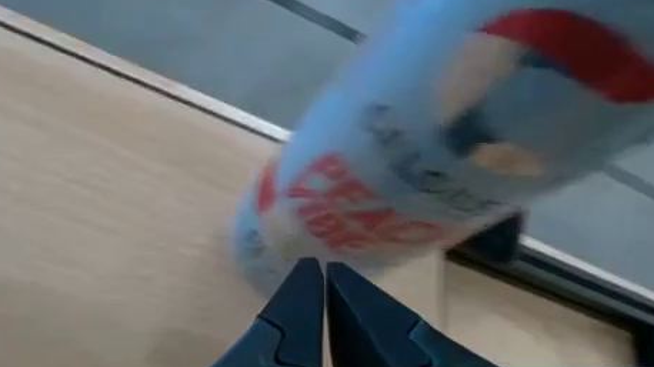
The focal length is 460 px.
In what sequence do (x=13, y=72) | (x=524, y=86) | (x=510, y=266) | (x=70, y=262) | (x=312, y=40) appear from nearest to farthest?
(x=524, y=86), (x=70, y=262), (x=13, y=72), (x=510, y=266), (x=312, y=40)

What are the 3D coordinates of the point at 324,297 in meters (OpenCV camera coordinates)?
(-0.001, 0.022, 0.090)

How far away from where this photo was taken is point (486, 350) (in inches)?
10.31

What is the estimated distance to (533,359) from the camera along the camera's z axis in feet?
0.92

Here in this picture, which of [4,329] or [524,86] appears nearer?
[524,86]

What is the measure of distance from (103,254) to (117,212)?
0.056 ft

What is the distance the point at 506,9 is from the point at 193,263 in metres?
0.13

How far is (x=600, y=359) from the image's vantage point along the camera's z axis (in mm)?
314

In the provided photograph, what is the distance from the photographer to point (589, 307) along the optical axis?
1.076 ft

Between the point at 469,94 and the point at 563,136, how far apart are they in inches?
0.70

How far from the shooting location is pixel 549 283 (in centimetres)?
30.5

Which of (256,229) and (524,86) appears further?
(256,229)

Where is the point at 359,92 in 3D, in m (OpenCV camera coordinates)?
(0.007, -0.020, 0.106)

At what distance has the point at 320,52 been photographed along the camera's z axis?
151.9cm

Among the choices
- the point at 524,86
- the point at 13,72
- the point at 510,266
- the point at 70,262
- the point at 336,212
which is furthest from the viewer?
the point at 510,266

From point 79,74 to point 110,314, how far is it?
10.0cm

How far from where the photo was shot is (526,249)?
0.30 metres

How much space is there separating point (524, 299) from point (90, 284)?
10.15 inches

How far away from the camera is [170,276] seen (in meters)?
0.16

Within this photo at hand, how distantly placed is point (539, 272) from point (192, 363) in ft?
0.76

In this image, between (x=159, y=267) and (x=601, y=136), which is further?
(x=159, y=267)

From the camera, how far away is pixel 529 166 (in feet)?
0.30

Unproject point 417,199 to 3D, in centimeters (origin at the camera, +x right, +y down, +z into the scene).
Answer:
(2.0, 0.4, 10.7)
